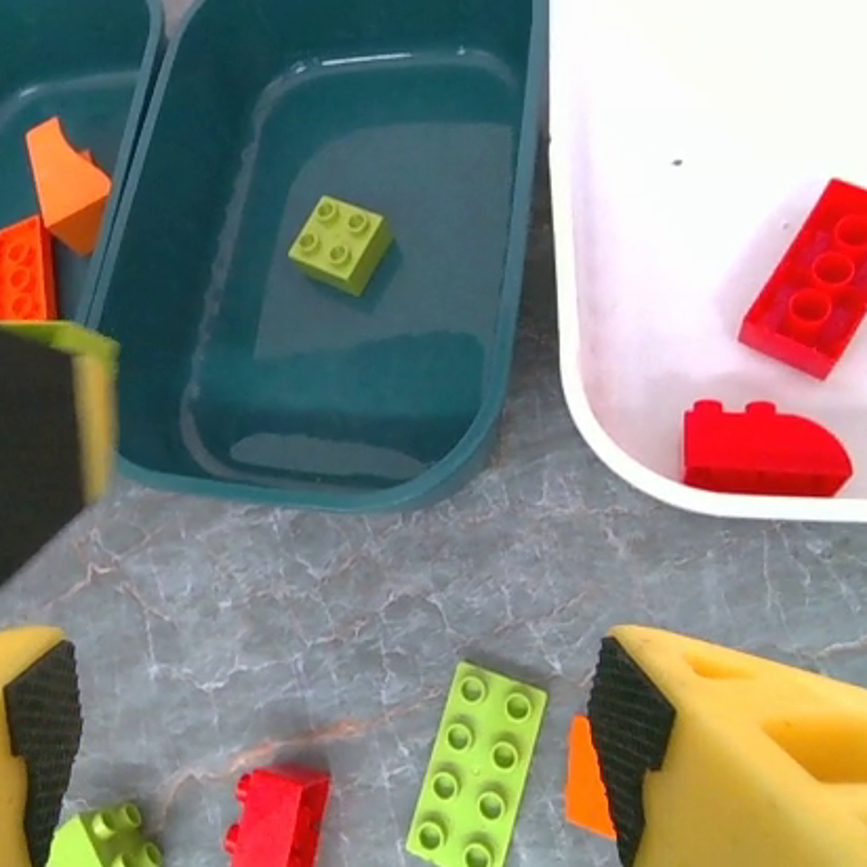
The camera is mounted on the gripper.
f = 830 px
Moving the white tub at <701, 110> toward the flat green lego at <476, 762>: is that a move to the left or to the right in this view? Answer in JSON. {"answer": "left"}
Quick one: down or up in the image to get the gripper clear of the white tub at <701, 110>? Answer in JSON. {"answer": "down"}
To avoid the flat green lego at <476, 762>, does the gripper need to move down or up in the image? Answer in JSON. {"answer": "up"}
